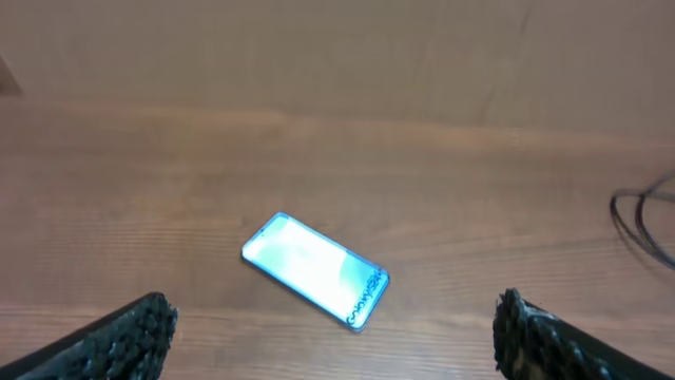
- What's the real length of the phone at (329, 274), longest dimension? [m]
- Maybe 0.157 metres.
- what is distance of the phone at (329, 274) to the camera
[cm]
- Looks like 37.0 centimetres.
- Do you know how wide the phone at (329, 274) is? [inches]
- Something like 2.9 inches.
